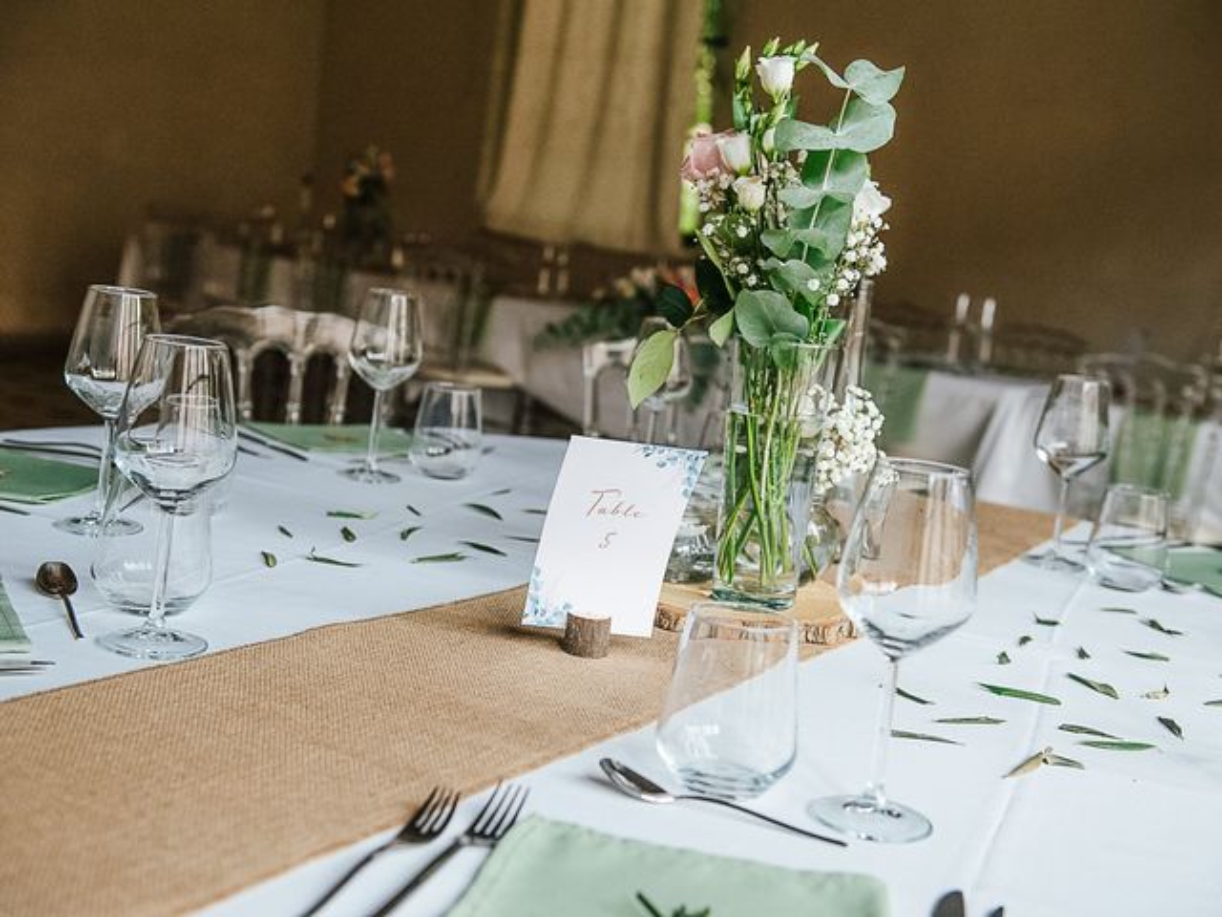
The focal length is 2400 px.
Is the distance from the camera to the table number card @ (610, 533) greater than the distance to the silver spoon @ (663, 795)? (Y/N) Y
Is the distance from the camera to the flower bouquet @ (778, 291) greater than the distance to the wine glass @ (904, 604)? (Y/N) Y
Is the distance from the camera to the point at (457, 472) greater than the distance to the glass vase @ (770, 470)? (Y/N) Y
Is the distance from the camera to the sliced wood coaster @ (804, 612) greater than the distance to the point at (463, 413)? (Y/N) N
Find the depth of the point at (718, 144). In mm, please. 1711 millimeters
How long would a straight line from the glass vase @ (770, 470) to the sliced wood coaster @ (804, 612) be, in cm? 12.7 centimeters
